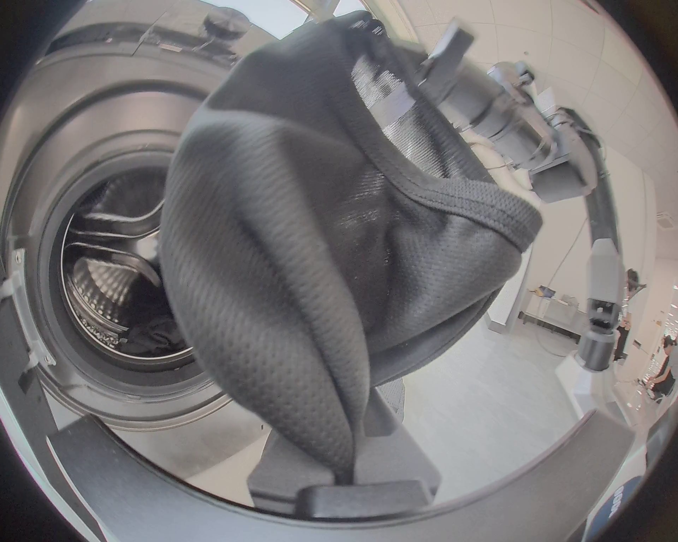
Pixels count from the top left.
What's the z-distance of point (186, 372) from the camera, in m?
I'd estimate 0.212 m.

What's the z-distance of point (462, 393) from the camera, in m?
I'd estimate 0.632 m.

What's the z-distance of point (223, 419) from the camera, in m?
I'd estimate 0.255 m.

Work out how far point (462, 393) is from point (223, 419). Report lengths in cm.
approx 90.6 cm

